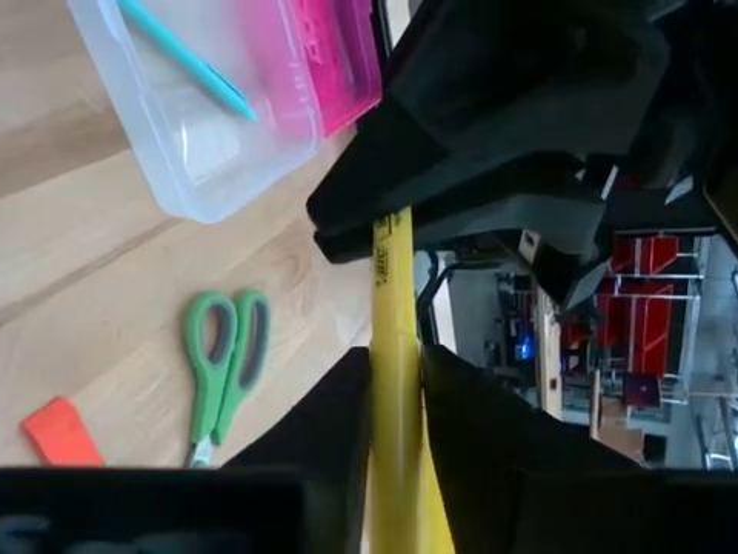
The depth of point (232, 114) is 0.313 m.
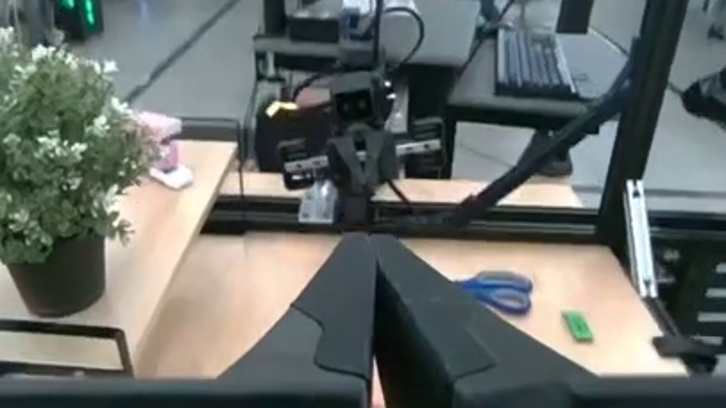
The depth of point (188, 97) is 3.389 m.
